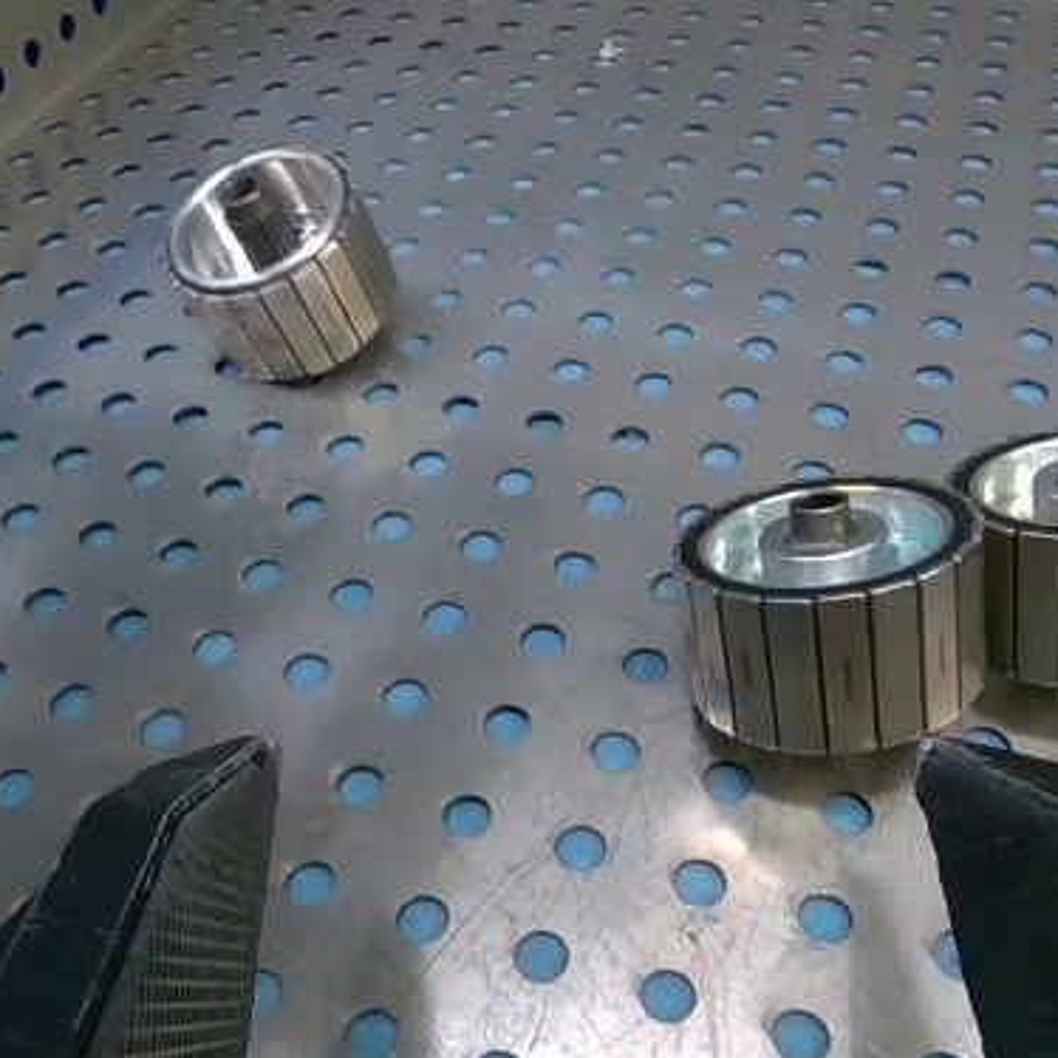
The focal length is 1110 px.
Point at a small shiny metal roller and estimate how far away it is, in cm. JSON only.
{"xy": [275, 253], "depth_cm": 21.0}
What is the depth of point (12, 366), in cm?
21.3
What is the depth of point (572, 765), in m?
0.148
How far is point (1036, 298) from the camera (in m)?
0.201
